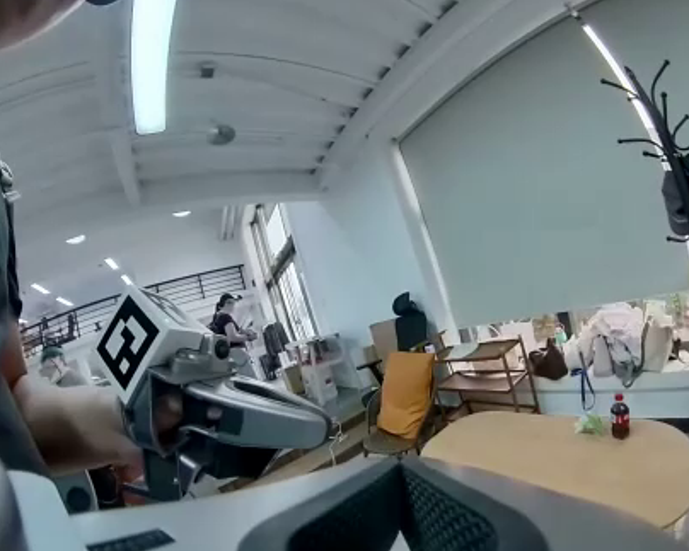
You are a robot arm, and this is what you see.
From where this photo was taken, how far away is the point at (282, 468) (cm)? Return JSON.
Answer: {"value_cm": 176}
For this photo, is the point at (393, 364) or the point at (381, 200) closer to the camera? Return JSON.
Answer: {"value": "point at (393, 364)"}
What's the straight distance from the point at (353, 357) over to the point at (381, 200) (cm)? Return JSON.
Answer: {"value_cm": 187}
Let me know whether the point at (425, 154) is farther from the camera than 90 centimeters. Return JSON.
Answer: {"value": true}
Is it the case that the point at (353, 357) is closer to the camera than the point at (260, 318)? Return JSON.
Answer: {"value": true}
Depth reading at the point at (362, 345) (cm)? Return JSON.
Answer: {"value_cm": 299}
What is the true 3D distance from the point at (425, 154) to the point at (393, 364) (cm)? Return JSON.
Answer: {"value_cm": 177}
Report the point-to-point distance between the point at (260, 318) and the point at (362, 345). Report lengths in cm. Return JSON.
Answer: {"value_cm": 512}
